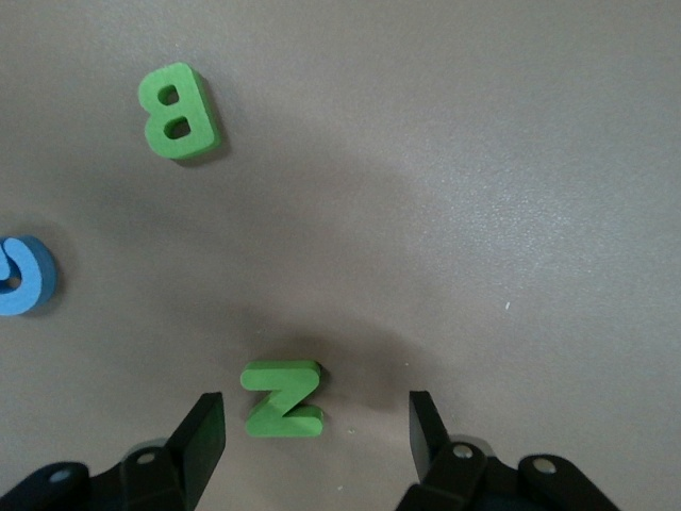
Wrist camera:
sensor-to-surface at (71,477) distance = 4.0 in
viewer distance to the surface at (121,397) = 6.9 in
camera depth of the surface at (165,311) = 6.6 in
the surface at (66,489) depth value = 3.8 in
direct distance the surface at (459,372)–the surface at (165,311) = 4.8 in
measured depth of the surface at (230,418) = 6.8 in
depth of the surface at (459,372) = 6.5 in
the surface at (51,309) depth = 6.7 in
